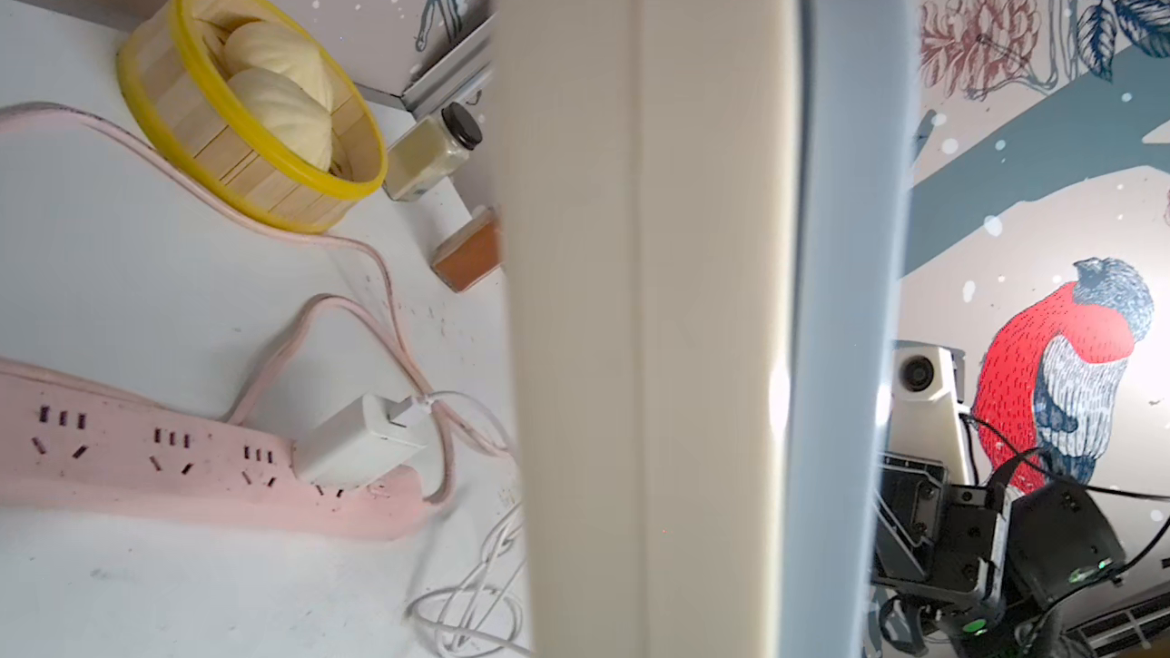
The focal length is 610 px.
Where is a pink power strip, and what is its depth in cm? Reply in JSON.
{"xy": [35, 443], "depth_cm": 25.2}
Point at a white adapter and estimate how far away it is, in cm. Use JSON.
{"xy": [375, 436], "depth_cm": 34.0}
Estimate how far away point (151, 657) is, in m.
0.276
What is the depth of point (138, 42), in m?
0.404
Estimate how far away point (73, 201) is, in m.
0.341
